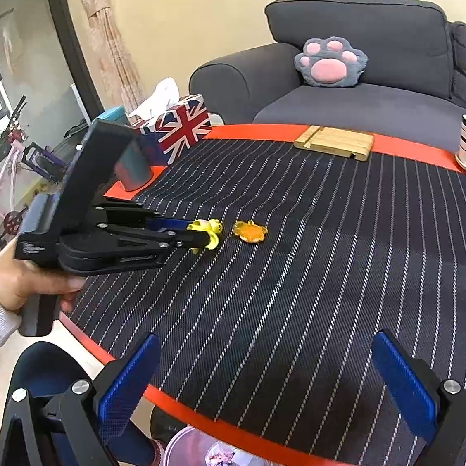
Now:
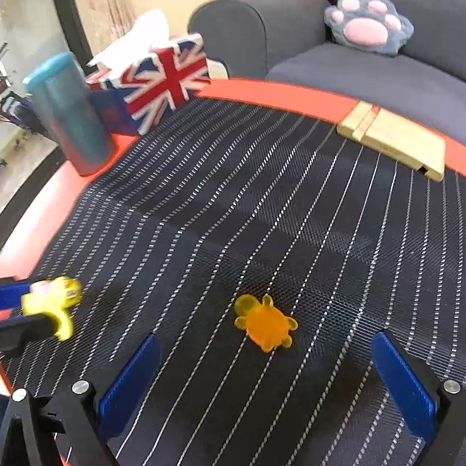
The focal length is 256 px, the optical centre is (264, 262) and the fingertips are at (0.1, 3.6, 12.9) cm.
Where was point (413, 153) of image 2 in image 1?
[344, 147]
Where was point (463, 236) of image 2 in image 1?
[382, 186]
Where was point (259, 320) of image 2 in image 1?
[246, 229]
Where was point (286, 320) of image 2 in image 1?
[261, 228]
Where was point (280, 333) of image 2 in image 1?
[258, 233]
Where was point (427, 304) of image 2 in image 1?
[351, 219]
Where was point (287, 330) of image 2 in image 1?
[262, 232]
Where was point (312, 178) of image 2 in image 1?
[277, 173]
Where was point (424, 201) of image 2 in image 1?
[352, 172]
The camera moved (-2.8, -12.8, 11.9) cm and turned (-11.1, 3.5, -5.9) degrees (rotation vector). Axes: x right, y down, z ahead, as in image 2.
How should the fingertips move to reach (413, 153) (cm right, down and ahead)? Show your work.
Same point in image 1: (344, 147)
Lens distortion: too large to triangulate
Estimated depth ≈ 21.9 cm
Right of the camera ≈ 15.8 cm
Down from the camera ≈ -11.6 cm
From the fingertips = (right, down, depth) − fingertips = (15.8, -11.6, 21.9) − (0.1, 3.6, 12.9) = (15.7, -15.2, 9.0) cm
If I closed now, would that point be between the fingertips? no
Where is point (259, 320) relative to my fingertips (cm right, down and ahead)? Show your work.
Same point in image 1: (246, 229)
Lens distortion: small
Corrected for the turn = (246, 229) rotated by (11.1, -3.5, 5.9) degrees = (235, 174)
Disparity in y = 174 − 320 = -146 px
Pixels from centre = 174 − 262 = -88 px
Depth = (focal length × move down − pixels from centre × move ahead) ÷ disparity = (256 × (-12.8) − (-88) × 11.9) ÷ (-146) = (-3276.8 − (-1047.2)) ÷ (-146) = -2229.6 ÷ (-146) = 15.3 cm
Right of the camera = (x − centre x) × depth ÷ focal length = (259 − 264) × 15.3 ÷ 256 = -0.3 cm
Down from the camera = (y − centre y) × depth ÷ focal length = (320 − 262) × 15.3 ÷ 256 = 3.5 cm
From the fingertips = (right, down, depth) − fingertips = (-0.3, 3.5, 15.3) − (0.1, 3.6, 12.9) = (-0.4, -0.1, 2.4) cm
If I closed now, would that point be between the fingertips? no
